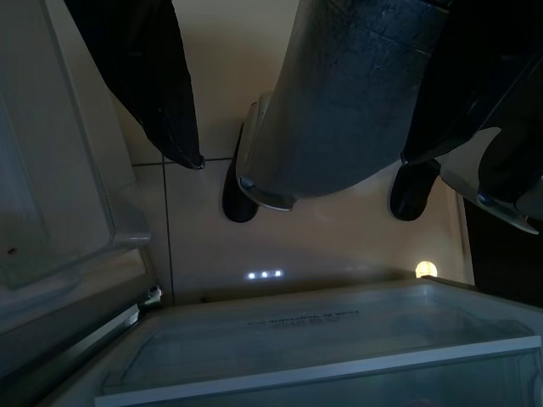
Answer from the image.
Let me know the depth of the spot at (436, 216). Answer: 26.0 inches.
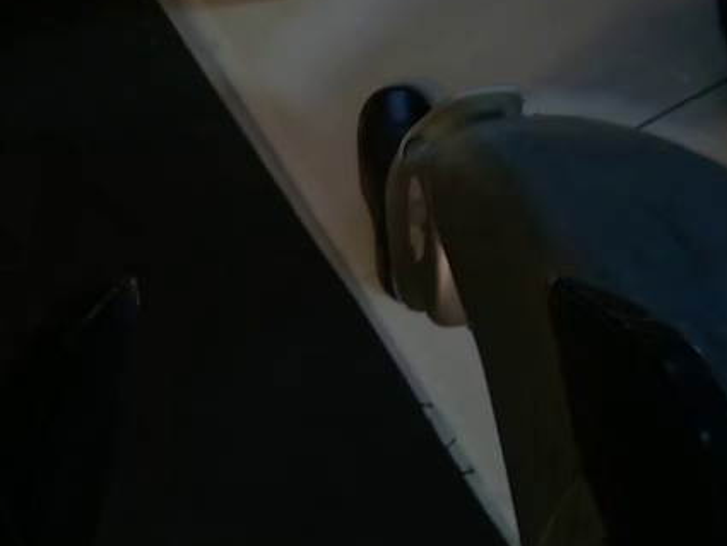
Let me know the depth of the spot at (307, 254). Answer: 23.8 inches.
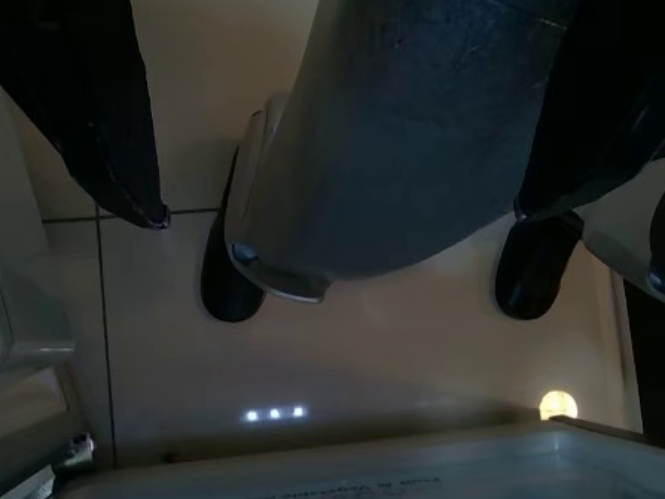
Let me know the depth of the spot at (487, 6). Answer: 4.2 inches.
